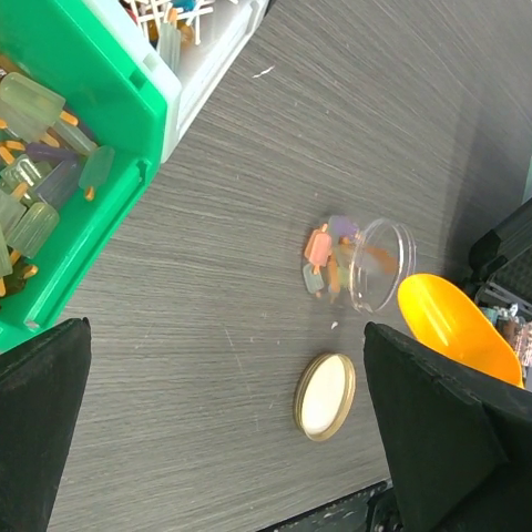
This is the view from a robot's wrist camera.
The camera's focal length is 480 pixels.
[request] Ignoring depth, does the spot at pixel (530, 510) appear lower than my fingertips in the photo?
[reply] Yes
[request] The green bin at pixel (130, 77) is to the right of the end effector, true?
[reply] No
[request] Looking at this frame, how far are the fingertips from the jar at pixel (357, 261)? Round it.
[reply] 0.30 meters
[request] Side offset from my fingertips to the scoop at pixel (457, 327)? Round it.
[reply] 0.19 meters right
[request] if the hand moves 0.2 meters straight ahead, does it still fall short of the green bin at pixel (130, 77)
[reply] No
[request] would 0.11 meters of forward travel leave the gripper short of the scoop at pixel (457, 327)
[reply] Yes
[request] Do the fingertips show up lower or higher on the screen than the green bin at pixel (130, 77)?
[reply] Lower
